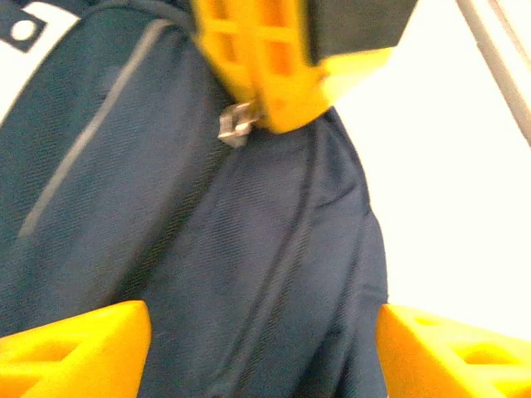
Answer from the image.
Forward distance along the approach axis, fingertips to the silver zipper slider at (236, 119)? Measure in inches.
1.5 inches
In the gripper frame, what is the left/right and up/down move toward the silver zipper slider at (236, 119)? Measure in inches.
left by 0.3 inches / up by 1.9 inches
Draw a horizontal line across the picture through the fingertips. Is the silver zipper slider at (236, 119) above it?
yes
